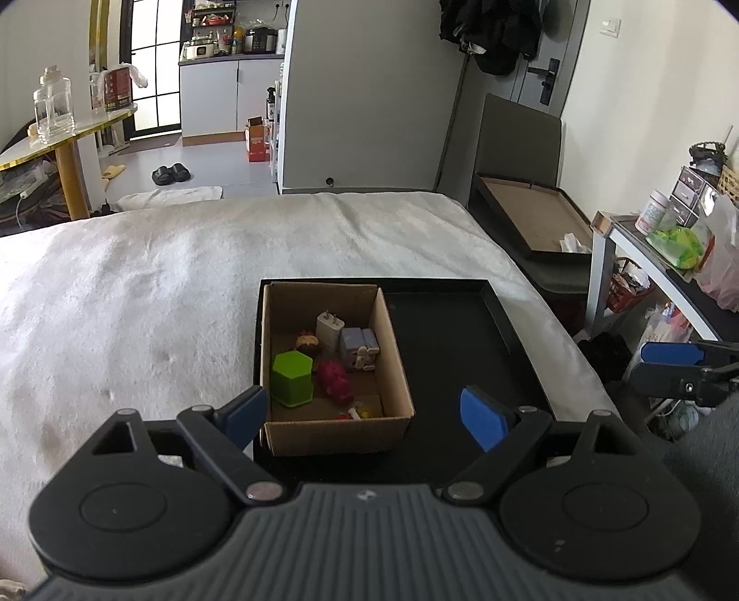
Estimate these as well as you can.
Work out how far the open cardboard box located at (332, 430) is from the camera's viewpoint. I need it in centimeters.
Approximately 31.0cm.
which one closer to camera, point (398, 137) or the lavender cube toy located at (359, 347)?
The lavender cube toy located at (359, 347).
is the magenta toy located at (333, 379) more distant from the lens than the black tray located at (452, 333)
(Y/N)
N.
